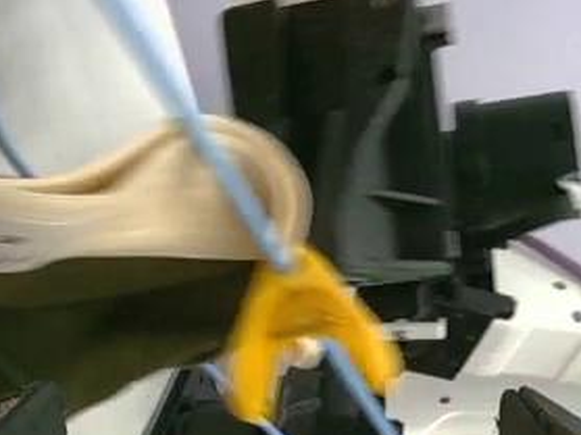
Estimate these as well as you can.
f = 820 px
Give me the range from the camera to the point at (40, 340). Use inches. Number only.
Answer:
8.5
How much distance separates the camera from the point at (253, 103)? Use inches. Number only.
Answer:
10.7
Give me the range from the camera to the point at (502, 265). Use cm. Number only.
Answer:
40.3
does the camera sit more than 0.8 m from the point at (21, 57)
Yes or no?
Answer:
No.
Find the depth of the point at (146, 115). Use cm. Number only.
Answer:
58.7
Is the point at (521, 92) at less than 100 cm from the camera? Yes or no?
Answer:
Yes.
